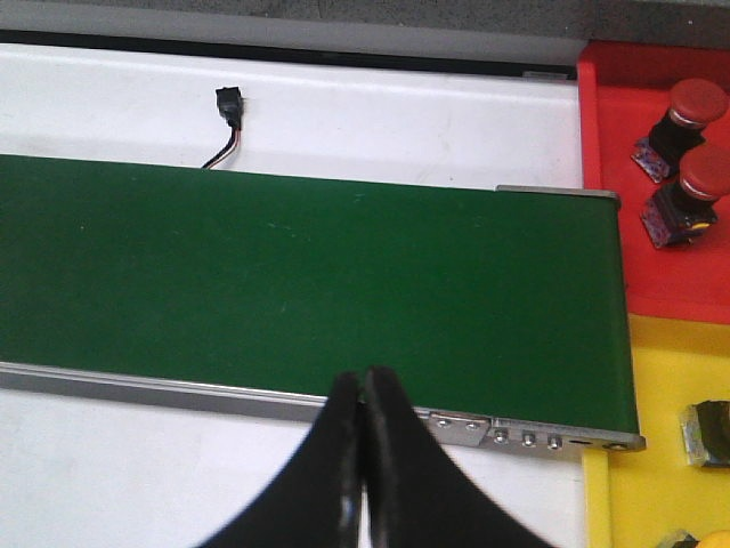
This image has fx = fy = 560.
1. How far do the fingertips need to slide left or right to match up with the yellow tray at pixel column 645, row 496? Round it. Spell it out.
right seventeen centimetres
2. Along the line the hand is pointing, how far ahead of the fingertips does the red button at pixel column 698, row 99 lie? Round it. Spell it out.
thirty centimetres
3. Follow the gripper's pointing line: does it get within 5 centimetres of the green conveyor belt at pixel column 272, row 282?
no
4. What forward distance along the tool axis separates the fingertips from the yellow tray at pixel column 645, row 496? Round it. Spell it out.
seventeen centimetres
